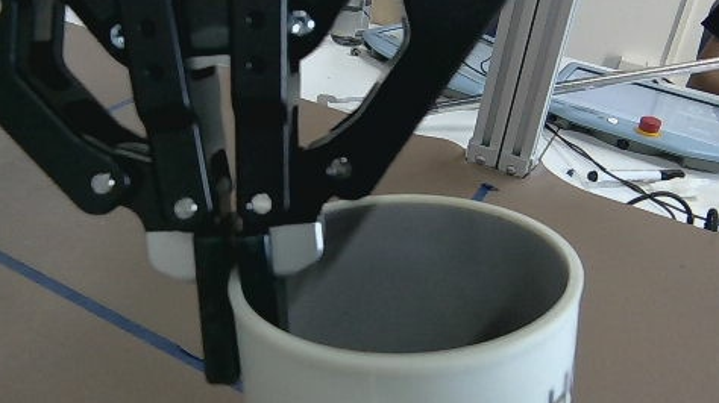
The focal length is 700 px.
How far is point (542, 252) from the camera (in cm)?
17.4
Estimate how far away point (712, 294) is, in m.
0.58
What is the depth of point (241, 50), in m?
0.15
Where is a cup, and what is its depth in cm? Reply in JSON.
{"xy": [410, 394], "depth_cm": 13.2}
